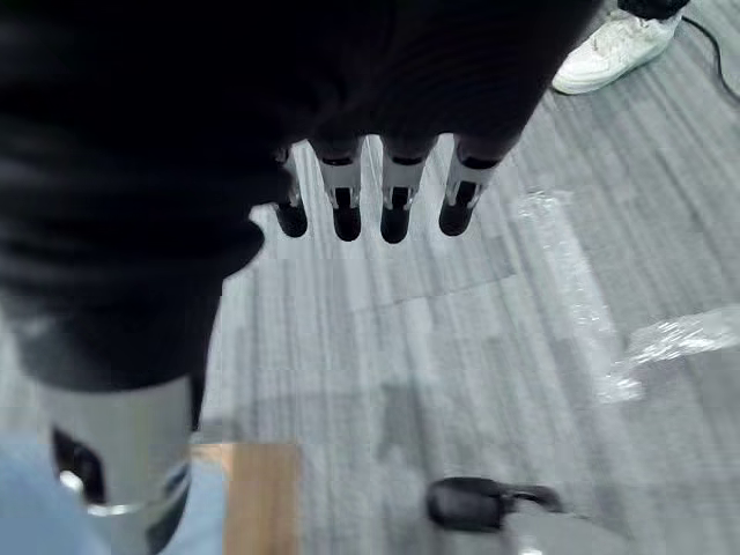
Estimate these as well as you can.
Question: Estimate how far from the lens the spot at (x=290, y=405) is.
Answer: Roughly 64.9 cm.

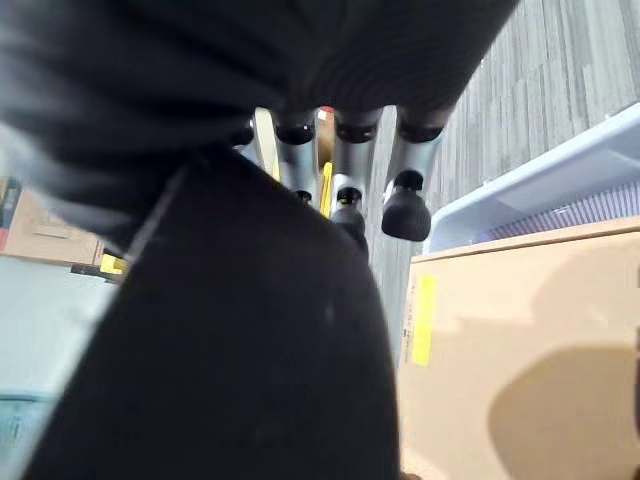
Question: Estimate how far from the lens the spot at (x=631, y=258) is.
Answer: Roughly 20.6 cm.

